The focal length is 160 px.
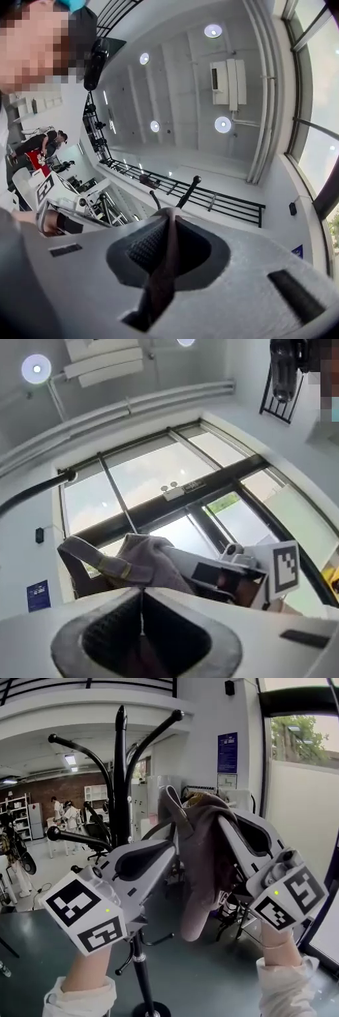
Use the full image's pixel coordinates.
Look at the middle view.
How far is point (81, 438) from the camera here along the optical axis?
263.8cm

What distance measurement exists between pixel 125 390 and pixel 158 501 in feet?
10.67

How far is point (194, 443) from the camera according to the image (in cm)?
327.2

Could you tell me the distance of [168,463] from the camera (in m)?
2.80

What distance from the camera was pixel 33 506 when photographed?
173.9cm

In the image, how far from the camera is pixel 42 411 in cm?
243.9

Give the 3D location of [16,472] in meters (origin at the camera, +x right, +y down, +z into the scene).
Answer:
(-3.012, -0.743, 2.190)

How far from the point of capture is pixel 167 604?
0.289 ft

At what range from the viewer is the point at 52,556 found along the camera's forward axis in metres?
1.35

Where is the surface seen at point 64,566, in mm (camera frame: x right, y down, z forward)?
(-1144, 665, 1426)

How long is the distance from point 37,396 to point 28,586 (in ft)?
12.06

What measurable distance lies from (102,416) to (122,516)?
7.096 feet

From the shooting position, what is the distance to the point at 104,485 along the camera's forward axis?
2485 millimetres

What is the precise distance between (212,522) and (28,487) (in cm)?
295.9

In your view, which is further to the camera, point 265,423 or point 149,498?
point 265,423

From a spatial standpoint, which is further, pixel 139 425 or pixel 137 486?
pixel 139 425

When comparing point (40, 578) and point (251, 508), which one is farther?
point (251, 508)
